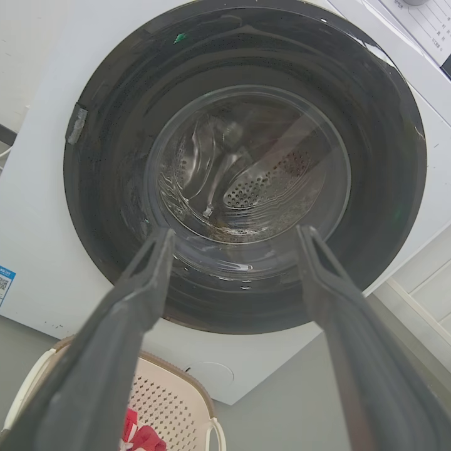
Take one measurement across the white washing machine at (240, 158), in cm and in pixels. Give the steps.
Physical size: about 62.4 cm
Edge pixels: (42, 79), (434, 236)
Size in pixels = sqrt((434 - 42)^2 + (236 - 79)^2) = 422 px
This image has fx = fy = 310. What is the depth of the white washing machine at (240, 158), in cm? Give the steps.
Distance = focal length * physical size / size in pixels = 310 * 62.4 / 422 = 45.8 cm
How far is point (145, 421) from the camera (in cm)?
57.6
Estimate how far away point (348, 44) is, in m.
0.342
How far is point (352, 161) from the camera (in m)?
0.434
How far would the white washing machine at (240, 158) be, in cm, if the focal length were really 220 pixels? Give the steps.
Distance = focal length * physical size / size in pixels = 220 * 62.4 / 422 = 32.5 cm
